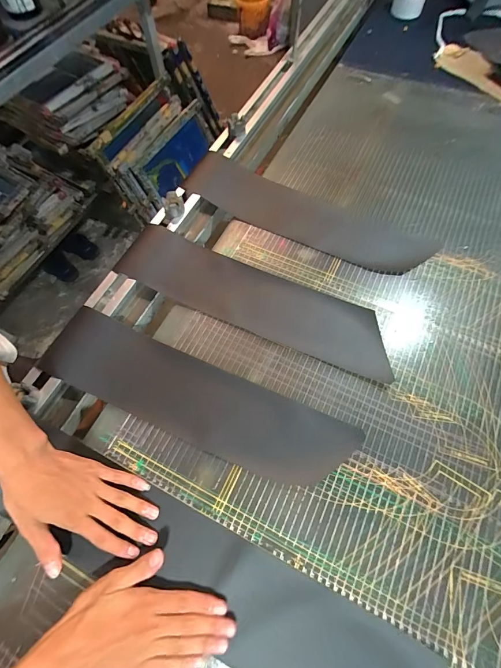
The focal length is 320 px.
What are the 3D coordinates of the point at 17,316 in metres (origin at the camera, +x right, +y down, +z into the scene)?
(-1.032, -0.075, 1.428)

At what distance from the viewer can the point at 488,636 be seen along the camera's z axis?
36.0cm

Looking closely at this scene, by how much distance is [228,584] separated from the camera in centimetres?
38.2

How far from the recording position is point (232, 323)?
523 mm

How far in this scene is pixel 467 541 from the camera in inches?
15.65

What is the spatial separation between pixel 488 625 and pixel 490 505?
0.127 m

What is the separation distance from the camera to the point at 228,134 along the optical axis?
69.6 centimetres

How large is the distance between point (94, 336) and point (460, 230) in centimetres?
68.5

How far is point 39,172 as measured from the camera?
1265 millimetres

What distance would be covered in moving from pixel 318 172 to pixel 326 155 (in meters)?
0.047

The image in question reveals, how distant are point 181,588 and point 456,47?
152.8 cm

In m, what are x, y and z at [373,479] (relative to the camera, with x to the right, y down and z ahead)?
(0.164, 0.193, 0.429)

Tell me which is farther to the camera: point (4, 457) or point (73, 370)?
point (73, 370)

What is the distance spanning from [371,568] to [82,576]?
0.350 meters

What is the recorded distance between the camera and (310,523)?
0.409 meters

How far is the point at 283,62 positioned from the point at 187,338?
953 millimetres

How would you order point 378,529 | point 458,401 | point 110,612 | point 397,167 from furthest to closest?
point 397,167 → point 458,401 → point 378,529 → point 110,612

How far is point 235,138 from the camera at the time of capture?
69.0 centimetres

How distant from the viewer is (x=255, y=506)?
417 mm

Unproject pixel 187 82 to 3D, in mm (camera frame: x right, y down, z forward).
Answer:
(-291, -1159, 1486)

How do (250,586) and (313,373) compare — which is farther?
(313,373)

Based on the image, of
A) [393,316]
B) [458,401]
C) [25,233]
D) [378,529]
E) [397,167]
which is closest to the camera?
[378,529]

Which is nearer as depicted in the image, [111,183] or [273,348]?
[273,348]
